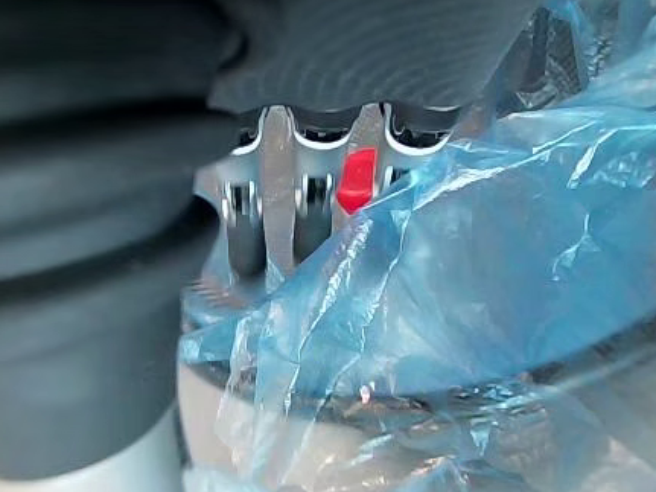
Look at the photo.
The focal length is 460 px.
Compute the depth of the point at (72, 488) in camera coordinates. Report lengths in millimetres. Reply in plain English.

The z-distance from the camera to the point at (72, 488) is 62 millimetres.

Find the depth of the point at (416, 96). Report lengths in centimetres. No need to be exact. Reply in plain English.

In camera coordinates, the point at (416, 96) has a depth of 9 centimetres.

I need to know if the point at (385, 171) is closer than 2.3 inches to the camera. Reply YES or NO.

NO

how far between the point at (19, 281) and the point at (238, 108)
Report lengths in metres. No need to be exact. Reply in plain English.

Going straight from the point at (19, 281) to the point at (238, 108) covers 0.04 metres.

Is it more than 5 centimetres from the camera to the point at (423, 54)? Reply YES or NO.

YES

